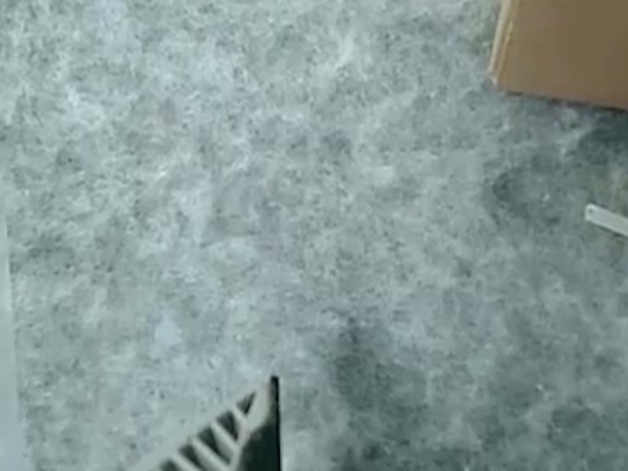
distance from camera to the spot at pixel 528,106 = 153 mm.
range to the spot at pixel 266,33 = 166 mm.
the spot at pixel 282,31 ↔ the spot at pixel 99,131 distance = 41 mm.
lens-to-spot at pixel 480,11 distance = 160 mm.
